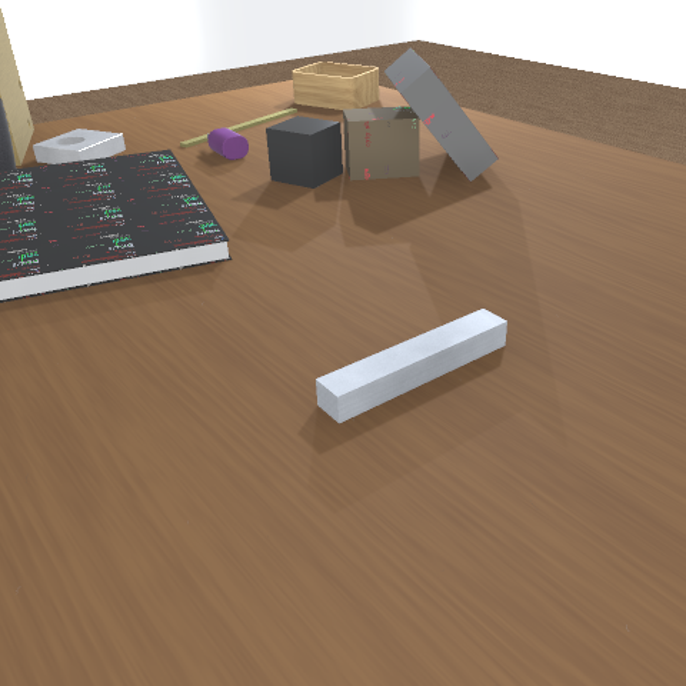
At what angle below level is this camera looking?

32°

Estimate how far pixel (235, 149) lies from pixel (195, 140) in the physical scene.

7.3 centimetres

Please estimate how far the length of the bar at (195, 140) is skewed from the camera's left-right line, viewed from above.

52°

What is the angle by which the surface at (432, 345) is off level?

1°

